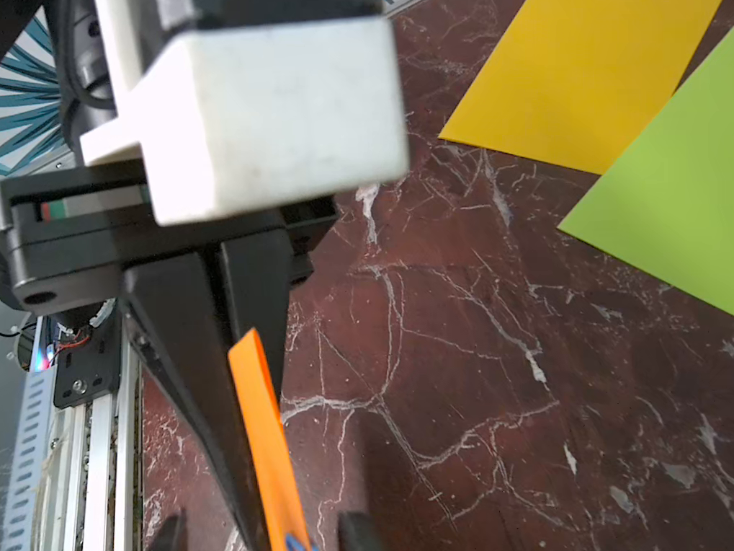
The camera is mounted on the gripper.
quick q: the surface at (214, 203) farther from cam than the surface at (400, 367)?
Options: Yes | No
No
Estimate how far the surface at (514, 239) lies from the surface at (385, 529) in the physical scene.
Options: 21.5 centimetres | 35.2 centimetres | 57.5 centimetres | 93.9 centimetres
21.5 centimetres
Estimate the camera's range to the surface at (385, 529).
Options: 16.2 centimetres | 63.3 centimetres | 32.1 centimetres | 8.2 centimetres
32.1 centimetres
